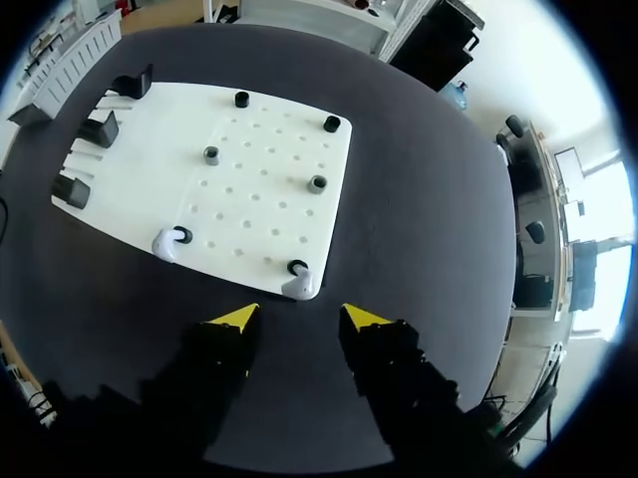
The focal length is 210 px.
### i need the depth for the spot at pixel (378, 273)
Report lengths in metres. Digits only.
0.162

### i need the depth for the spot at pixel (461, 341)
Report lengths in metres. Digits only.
0.176

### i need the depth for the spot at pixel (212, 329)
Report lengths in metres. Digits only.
0.079

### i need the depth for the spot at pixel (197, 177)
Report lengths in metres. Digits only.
0.136

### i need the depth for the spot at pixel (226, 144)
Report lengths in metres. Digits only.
0.145

